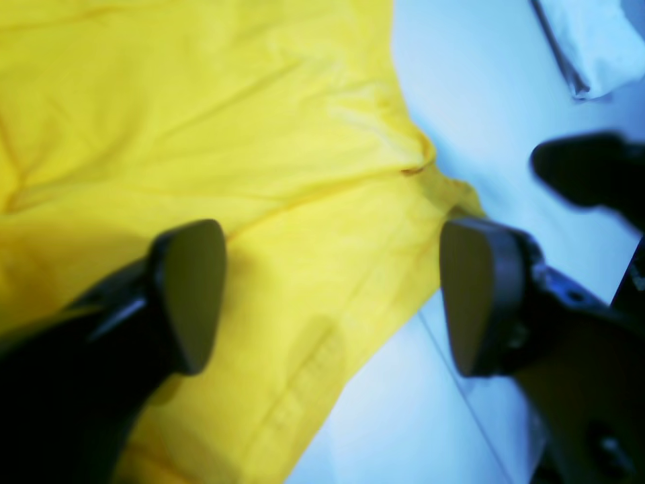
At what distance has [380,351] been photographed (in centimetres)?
20.2

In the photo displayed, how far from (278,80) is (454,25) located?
0.223 meters

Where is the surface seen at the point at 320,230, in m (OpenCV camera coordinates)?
(-0.001, -0.006, 0.198)

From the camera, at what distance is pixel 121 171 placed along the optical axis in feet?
0.497

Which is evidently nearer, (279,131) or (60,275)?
(60,275)

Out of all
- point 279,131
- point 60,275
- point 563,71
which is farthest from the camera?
point 563,71

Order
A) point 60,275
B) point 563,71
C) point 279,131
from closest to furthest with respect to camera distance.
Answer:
point 60,275
point 279,131
point 563,71

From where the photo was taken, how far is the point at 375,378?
0.646 ft

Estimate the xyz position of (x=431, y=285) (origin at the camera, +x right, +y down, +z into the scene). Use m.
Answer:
(0.069, 0.027, 0.228)

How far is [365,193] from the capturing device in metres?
0.220

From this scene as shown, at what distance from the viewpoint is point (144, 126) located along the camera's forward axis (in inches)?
6.34

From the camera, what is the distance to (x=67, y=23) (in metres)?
0.156

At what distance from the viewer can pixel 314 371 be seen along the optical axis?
17.5cm

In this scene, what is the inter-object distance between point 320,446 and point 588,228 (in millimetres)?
371

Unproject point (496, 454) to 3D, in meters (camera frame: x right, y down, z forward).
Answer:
(0.116, 0.142, 0.235)

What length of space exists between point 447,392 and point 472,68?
0.918ft

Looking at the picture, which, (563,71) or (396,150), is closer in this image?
(396,150)

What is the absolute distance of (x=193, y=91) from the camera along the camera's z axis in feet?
0.578

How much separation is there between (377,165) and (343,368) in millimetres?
115

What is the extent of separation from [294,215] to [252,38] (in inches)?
3.91

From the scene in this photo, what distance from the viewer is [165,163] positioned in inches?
6.29

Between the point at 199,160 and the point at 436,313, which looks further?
the point at 436,313

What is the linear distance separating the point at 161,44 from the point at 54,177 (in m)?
0.080
